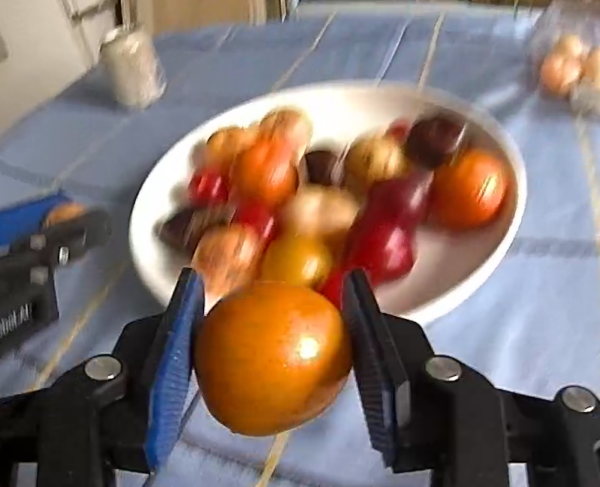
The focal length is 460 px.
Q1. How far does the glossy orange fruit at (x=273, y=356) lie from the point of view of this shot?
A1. around 9.7cm

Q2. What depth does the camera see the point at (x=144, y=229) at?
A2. around 29.2cm

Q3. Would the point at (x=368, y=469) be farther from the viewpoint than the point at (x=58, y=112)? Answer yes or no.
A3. no

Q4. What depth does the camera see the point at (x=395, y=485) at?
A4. around 18.6cm

